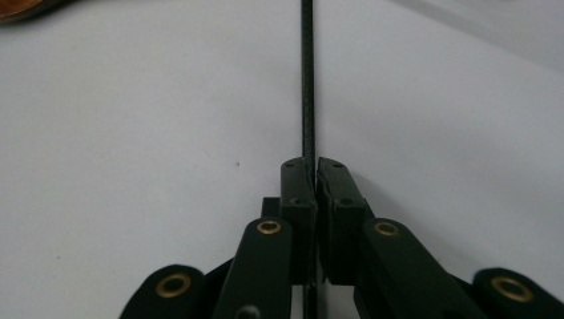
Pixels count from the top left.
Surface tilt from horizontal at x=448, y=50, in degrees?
0°
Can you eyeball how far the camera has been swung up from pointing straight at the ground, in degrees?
21°
